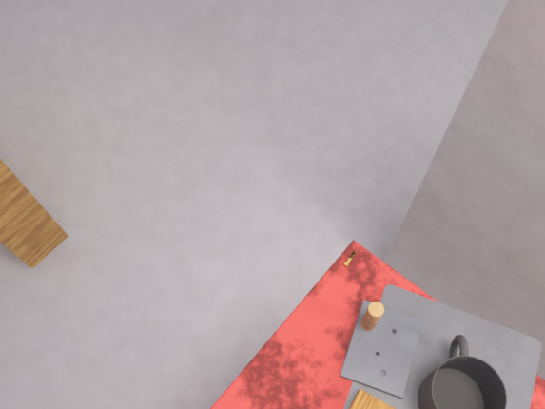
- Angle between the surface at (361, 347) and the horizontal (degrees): 0°
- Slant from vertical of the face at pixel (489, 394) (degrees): 1°
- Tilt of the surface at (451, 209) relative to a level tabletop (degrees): 90°
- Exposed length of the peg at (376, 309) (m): 0.07 meters
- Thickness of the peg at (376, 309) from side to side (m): 0.02 meters
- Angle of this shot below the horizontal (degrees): 63°
